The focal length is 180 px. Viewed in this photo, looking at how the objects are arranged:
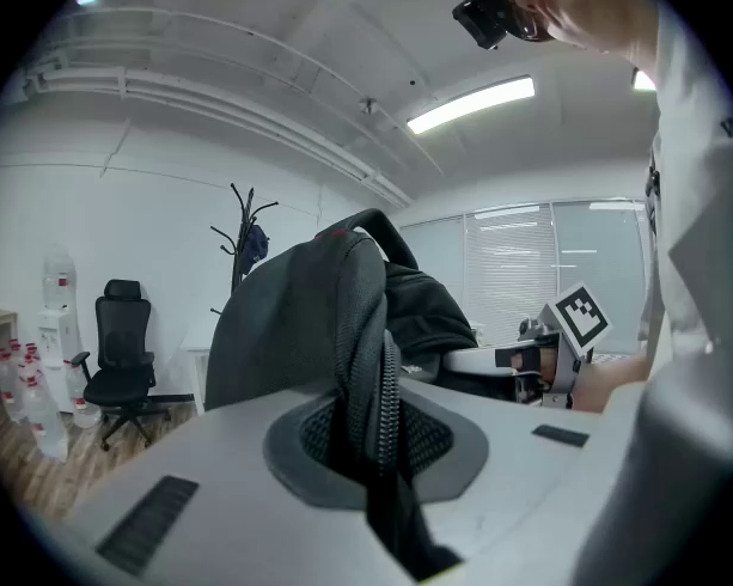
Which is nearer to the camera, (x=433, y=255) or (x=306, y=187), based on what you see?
(x=306, y=187)

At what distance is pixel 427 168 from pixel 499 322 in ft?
8.404

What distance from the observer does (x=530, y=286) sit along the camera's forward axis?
161.7cm

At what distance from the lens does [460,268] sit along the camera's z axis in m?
2.189

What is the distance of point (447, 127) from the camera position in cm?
187.2

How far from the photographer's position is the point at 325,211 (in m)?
2.235

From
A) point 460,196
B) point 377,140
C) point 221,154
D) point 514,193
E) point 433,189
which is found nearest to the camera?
point 221,154

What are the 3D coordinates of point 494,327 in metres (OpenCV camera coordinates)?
(1.510, 0.411, 1.868)

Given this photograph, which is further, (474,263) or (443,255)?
(443,255)

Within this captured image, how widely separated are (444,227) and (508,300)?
4.241ft

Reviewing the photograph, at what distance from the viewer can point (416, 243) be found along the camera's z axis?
2.662 meters

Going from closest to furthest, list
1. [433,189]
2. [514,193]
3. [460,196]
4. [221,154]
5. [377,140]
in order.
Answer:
[221,154]
[514,193]
[377,140]
[460,196]
[433,189]

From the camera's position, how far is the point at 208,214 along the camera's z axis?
1.314 meters

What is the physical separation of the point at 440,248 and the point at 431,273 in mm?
381

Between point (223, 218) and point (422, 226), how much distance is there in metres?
2.580

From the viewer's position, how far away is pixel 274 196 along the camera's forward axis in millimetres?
1763

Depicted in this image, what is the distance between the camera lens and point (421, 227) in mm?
2615

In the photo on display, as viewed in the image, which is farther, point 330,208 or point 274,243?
point 330,208

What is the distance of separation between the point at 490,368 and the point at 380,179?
2542mm

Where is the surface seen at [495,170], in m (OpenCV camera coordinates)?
(1.746, -1.639, 1.834)

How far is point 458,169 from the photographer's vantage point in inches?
86.35

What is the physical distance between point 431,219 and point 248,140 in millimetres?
2607

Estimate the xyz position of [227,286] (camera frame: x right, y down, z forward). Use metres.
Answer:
(-1.352, -0.057, 1.506)
